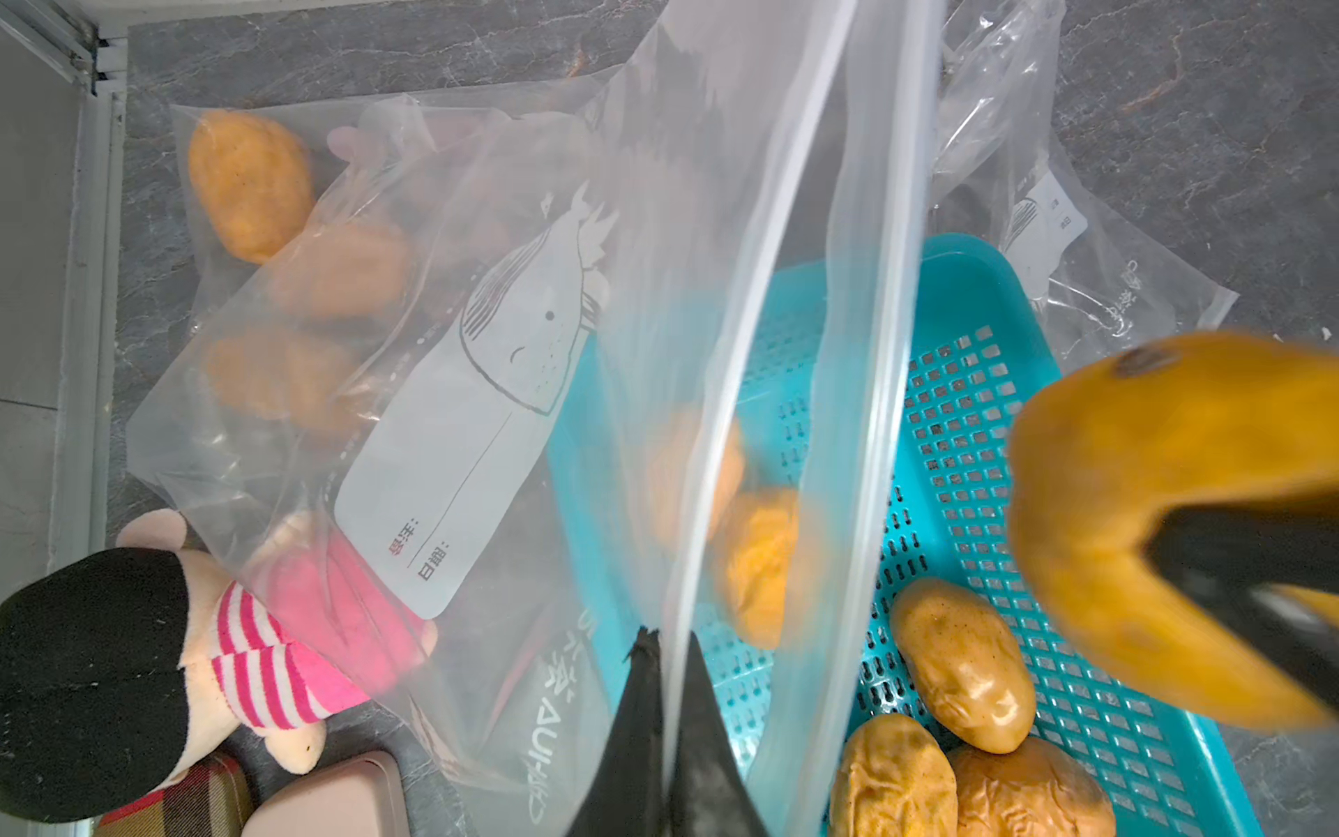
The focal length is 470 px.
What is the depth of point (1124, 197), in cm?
40.3
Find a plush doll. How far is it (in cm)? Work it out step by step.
Location: (146, 658)
Edges: (175, 512), (222, 740)
Span in the image = √((222 − 175)² + (740 − 512)²) = 233 px
Real span ≈ 11.8 cm
Distance from the camera = focal length × real span ÷ span in the image = 470 × 11.8 ÷ 233 = 23.8 cm
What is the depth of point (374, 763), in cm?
26.8
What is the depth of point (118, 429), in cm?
30.6
